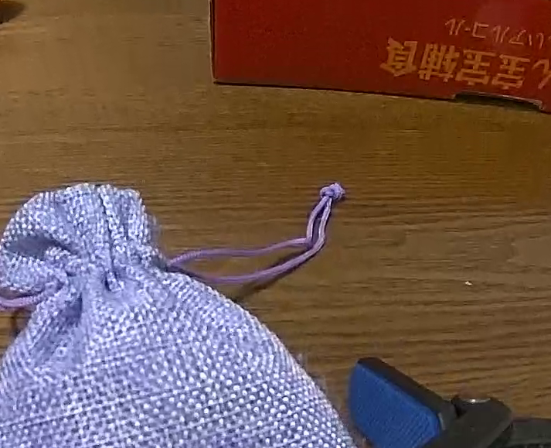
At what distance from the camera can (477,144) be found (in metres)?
0.274

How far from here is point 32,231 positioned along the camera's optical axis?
136 mm

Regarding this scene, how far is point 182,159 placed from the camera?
0.783 ft

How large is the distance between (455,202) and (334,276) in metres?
0.074

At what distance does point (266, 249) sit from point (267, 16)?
126 millimetres

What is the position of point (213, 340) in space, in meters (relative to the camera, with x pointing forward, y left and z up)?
(0.119, 0.013, -0.024)

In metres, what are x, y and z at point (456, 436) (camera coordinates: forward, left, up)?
(0.088, -0.031, -0.034)

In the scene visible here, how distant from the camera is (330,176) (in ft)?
0.785

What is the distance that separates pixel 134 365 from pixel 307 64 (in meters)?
0.210

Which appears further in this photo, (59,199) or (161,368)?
(59,199)

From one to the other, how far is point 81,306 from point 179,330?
0.024 m

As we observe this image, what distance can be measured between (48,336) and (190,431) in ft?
0.125

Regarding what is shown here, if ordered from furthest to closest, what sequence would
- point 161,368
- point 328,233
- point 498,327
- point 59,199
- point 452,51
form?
point 452,51, point 328,233, point 498,327, point 59,199, point 161,368

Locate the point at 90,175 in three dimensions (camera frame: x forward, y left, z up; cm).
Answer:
(22.4, 7.4, 2.0)

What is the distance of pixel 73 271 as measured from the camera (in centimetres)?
13.5

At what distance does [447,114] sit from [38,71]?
0.222 metres

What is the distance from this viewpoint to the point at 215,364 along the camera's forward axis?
0.378ft

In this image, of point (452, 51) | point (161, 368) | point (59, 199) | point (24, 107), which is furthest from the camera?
point (452, 51)

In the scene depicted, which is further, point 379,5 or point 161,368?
point 379,5

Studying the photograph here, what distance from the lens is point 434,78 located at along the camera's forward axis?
294 mm

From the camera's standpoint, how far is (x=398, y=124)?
0.278 m

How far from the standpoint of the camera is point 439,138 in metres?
0.273

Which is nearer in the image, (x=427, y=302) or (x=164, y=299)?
(x=164, y=299)
